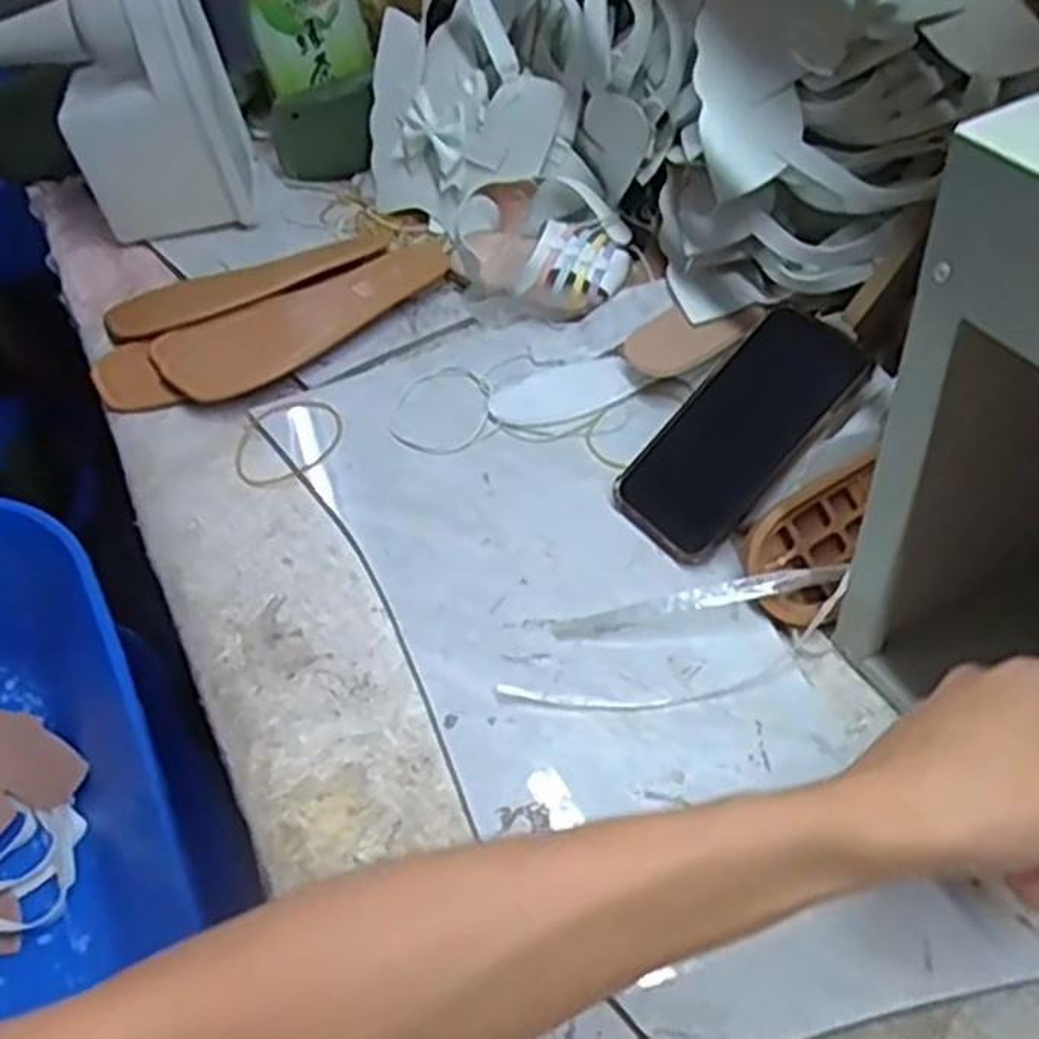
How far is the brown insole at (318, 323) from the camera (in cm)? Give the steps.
Opposite edges: (162, 378), (447, 271)
Actual size across the line of sight: about 22.0 cm
Size in pixels = sqrt((447 - 162)^2 + (378 - 271)^2) = 304 px
Focal length: about 990 px
Distance = focal length * actual size / size in pixels = 990 * 22.0 / 304 = 71.6 cm
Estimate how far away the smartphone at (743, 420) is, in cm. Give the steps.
Opposite edges: (833, 326), (648, 537)
Actual size across the line of sight: about 15.8 cm
Size in pixels = sqrt((833 - 648)^2 + (537 - 326)^2) = 281 px
Distance = focal length * actual size / size in pixels = 990 * 15.8 / 281 = 55.7 cm
